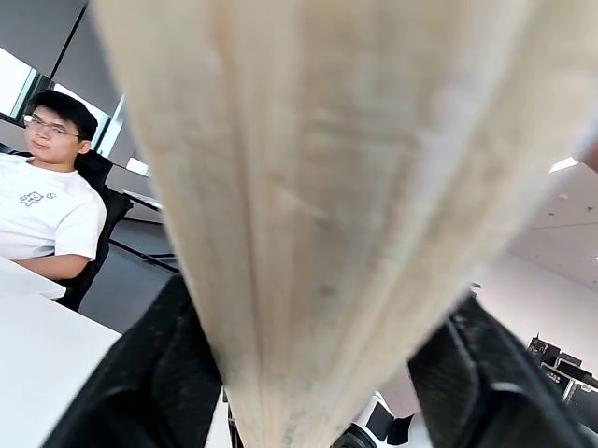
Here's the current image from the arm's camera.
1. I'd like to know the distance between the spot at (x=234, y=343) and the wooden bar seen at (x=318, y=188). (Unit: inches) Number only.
1.6
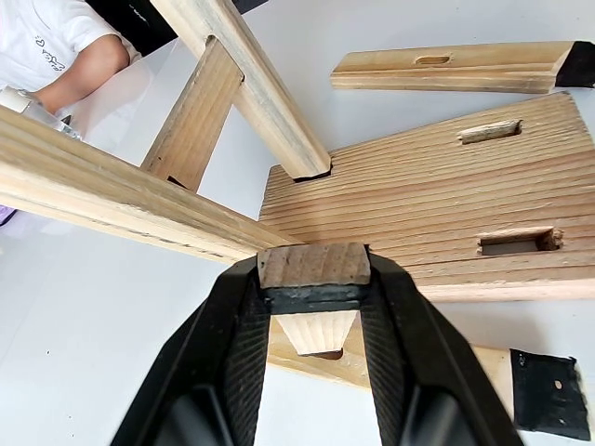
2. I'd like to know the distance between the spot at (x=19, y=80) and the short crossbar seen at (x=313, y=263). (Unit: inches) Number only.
48.0
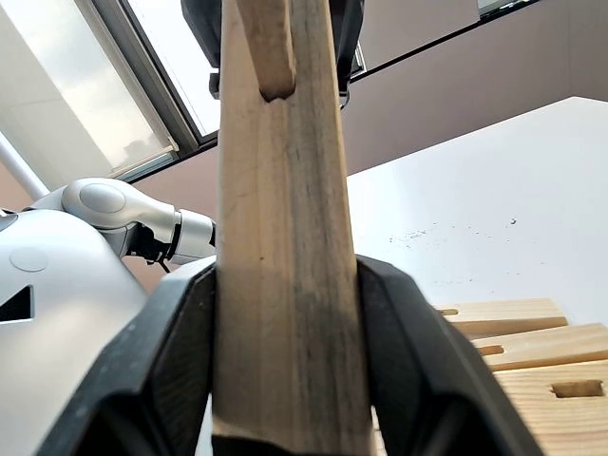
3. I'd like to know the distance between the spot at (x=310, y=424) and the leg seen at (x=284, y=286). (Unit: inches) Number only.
1.4
